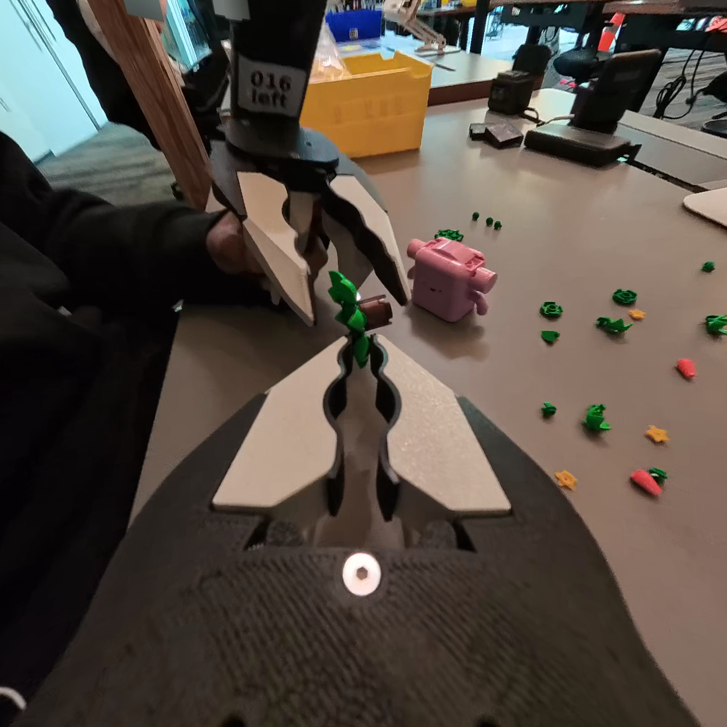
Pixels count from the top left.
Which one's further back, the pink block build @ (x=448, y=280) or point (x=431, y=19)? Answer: Point (x=431, y=19)
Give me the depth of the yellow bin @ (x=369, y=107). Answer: 45.4 cm
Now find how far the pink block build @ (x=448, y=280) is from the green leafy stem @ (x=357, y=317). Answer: 11.4 cm
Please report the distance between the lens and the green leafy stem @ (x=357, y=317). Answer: 14.0 cm
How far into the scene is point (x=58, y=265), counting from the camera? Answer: 29.3 cm
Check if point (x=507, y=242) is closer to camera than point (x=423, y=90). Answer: Yes
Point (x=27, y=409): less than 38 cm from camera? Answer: Yes
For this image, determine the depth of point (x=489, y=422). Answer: 8.5 cm
